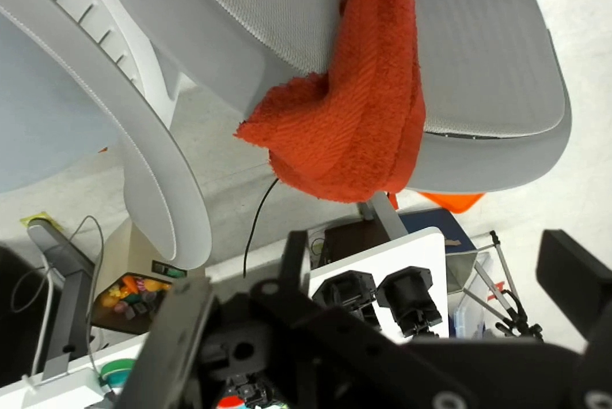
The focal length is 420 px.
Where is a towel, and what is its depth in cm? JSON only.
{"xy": [357, 120], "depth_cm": 27.5}
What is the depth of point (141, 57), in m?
0.667
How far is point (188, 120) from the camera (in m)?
1.266
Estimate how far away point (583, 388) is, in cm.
8.4
